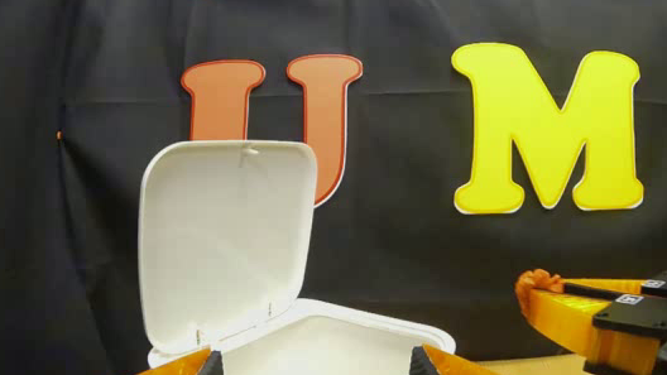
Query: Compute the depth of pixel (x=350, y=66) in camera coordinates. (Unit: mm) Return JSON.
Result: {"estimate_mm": 615}
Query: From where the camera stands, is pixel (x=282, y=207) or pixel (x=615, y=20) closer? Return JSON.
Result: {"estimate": "pixel (x=282, y=207)"}
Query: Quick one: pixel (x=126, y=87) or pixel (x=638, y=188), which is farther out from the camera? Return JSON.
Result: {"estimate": "pixel (x=126, y=87)"}
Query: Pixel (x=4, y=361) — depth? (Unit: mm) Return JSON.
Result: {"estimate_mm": 481}
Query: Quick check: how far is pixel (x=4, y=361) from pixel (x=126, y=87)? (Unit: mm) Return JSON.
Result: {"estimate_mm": 631}
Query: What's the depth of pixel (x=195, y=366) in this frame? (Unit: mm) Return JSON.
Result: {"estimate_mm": 124}
